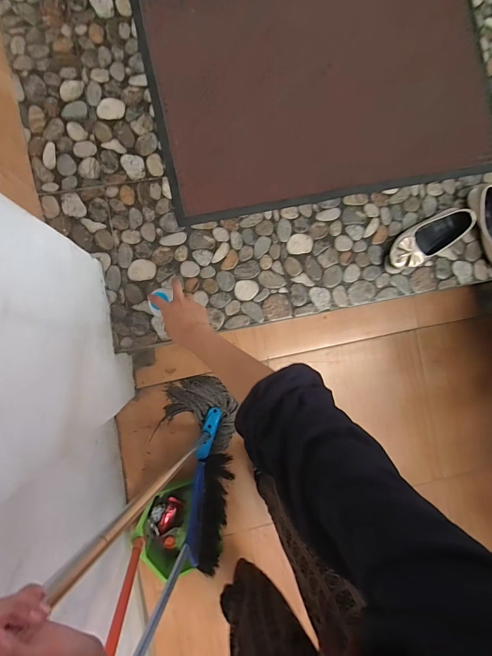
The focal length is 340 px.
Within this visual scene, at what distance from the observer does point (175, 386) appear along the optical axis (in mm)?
1013

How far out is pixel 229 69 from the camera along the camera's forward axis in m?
0.865

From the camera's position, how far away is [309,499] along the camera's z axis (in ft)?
0.886

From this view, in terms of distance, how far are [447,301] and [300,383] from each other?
89.5 centimetres

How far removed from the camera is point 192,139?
0.847 m

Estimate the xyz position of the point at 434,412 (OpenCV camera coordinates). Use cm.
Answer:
(61.0, 27.2, 110.0)

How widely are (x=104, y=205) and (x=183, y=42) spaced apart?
0.449 meters

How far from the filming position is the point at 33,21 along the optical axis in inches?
32.13

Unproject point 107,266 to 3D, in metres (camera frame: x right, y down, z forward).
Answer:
(-0.332, -0.148, 0.815)

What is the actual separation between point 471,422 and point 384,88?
101.6cm

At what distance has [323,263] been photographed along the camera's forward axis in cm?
87.4

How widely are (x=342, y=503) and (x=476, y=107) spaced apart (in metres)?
1.070

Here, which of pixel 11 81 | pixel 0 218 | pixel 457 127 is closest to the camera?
pixel 0 218

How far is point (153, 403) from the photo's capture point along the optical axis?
1013mm

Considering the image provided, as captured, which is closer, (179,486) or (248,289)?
(248,289)

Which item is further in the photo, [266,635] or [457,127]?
[457,127]

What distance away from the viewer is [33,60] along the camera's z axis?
0.812m

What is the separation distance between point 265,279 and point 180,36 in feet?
2.070

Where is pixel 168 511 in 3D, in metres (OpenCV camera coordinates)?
(-0.224, 0.531, 0.985)

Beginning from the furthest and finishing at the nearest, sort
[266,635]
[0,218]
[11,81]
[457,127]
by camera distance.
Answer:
1. [457,127]
2. [11,81]
3. [266,635]
4. [0,218]

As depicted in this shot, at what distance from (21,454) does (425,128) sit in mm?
1108

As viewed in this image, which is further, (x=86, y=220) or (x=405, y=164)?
(x=405, y=164)

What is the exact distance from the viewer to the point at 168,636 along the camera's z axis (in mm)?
1016
